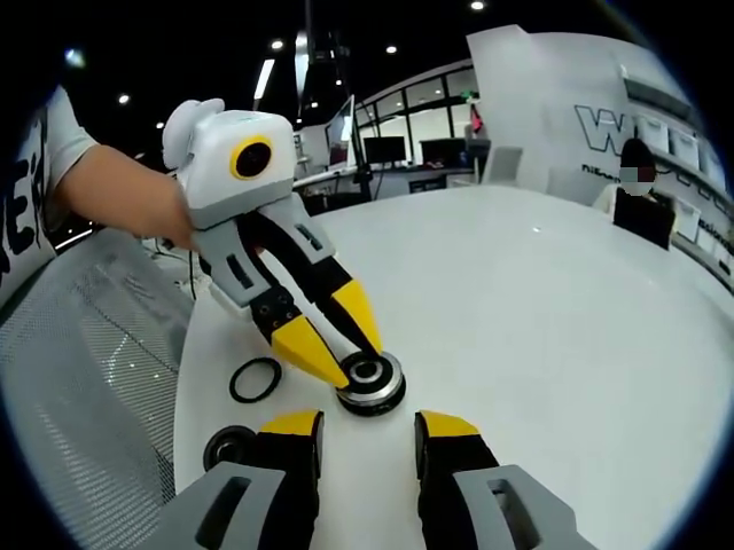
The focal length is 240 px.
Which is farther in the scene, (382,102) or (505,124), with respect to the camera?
(382,102)

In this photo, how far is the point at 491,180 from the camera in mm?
1347

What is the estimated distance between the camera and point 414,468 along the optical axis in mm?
101

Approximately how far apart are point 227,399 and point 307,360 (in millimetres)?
93

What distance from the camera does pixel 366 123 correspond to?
371.5 cm

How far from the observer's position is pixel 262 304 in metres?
0.122

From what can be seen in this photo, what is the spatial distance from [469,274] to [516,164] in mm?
1775

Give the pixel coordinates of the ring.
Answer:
(255, 380)

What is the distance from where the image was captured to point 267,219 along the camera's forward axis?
0.148 m

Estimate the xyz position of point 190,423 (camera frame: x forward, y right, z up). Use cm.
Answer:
(12.6, -13.5, -10.0)

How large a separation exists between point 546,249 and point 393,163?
7.920ft

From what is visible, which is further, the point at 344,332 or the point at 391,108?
the point at 391,108

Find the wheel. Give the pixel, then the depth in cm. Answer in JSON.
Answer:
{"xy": [372, 383], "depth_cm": 13.0}

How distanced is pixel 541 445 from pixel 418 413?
0.081 m

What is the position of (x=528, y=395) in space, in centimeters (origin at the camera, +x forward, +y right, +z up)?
(12.3, 10.3, -6.8)

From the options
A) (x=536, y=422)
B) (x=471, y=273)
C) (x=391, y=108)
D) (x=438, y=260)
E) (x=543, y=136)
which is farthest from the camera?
(x=391, y=108)

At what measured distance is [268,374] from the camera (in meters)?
0.169

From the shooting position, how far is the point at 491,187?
813 millimetres

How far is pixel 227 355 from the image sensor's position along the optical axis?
0.623ft
